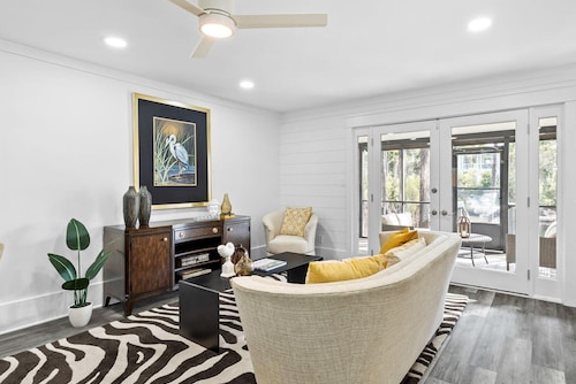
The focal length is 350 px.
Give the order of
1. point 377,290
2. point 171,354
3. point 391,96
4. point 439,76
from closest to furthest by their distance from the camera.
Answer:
point 377,290
point 171,354
point 439,76
point 391,96

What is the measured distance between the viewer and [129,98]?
3901mm

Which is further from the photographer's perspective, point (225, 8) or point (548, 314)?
point (548, 314)

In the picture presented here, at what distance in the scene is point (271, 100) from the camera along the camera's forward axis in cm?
497

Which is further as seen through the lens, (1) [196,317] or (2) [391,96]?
(2) [391,96]

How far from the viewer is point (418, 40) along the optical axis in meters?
2.85

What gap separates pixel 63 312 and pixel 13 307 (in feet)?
1.31

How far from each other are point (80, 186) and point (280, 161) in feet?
9.79

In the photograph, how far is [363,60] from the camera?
132 inches

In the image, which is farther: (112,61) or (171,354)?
(112,61)

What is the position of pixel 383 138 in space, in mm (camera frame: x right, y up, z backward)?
(1314, 736, -4675)

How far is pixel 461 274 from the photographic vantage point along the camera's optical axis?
4.05 meters

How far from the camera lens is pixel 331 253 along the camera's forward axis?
17.1 feet

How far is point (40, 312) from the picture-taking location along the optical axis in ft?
10.9

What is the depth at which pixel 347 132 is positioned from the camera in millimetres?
4979

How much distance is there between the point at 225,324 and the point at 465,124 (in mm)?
3366

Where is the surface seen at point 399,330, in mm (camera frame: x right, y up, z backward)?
(547, -678, -1676)

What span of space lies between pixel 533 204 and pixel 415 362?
2.39m

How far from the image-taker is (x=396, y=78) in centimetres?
388

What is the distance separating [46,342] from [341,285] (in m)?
2.61

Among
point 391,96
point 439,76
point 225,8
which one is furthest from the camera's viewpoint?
point 391,96

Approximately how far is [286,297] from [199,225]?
2.64 m

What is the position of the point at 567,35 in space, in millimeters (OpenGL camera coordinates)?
(2274, 1279, -2640)
